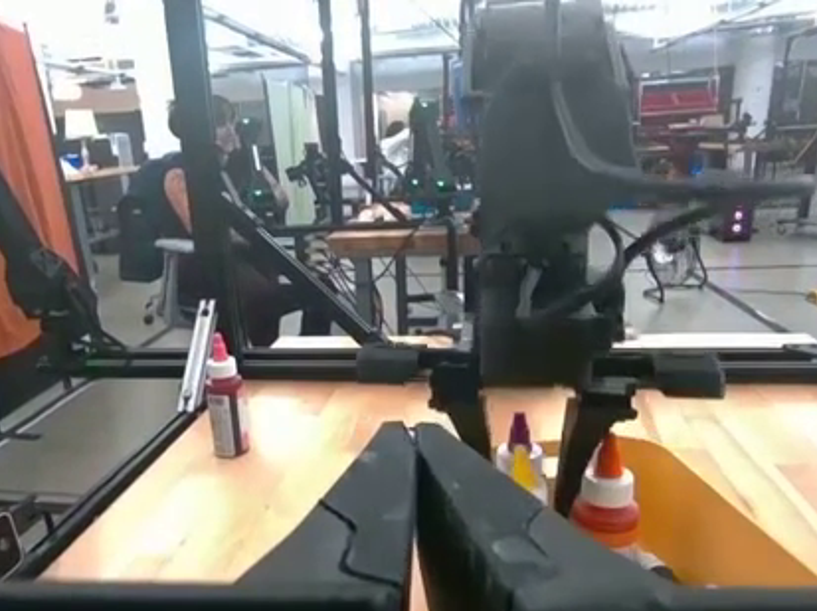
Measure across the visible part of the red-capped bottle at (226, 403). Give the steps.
True span ≈ 12.2 cm
Opposite edges: (218, 332), (233, 456)
Span in the image = √((233 − 218)² + (456 − 332)²) = 125 px
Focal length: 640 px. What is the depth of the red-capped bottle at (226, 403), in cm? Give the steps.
Distance from the camera = focal length × true span ÷ span in the image = 640 × 12.2 ÷ 125 = 62.5 cm
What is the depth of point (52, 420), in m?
3.083
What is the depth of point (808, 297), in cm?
374.3
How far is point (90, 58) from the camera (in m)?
3.905
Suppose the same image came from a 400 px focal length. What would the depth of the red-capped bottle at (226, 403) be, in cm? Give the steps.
Distance from the camera = focal length × true span ÷ span in the image = 400 × 12.2 ÷ 125 = 39.0 cm
